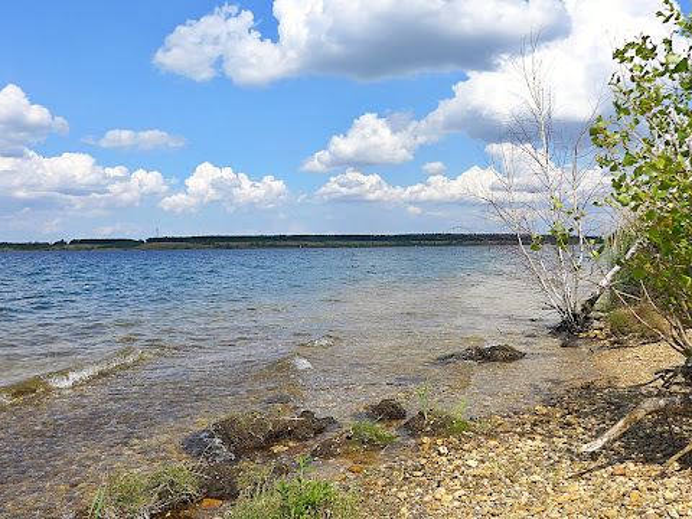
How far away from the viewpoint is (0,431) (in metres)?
9.00

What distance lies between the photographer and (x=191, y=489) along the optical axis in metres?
5.98

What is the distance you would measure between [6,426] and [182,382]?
11.1ft

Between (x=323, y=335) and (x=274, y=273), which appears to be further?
(x=274, y=273)

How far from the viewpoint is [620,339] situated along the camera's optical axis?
45.6ft

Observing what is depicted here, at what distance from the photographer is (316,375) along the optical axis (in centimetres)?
1205

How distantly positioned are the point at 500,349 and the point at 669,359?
11.4 ft

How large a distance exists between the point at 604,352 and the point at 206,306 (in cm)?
1874

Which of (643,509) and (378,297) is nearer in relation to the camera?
(643,509)

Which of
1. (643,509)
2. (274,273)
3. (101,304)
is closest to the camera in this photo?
(643,509)

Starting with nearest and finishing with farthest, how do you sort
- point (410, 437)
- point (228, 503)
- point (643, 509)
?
1. point (643, 509)
2. point (228, 503)
3. point (410, 437)

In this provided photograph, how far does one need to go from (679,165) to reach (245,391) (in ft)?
27.7

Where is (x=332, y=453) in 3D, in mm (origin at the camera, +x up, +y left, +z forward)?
(-2448, 173, 7175)

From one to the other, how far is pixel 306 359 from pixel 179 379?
10.0 feet

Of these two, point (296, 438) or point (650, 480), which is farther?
point (296, 438)

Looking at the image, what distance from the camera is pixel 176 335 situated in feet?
61.1

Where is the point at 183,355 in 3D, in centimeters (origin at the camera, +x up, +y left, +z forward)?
(-257, 434, 1522)

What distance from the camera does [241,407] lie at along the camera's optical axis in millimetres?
9827

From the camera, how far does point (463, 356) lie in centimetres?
1316

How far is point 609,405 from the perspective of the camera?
784cm

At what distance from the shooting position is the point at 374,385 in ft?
35.8

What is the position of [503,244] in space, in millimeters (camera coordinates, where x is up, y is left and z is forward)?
(396, -4162, 15000)

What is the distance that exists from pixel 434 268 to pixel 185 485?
56.0m
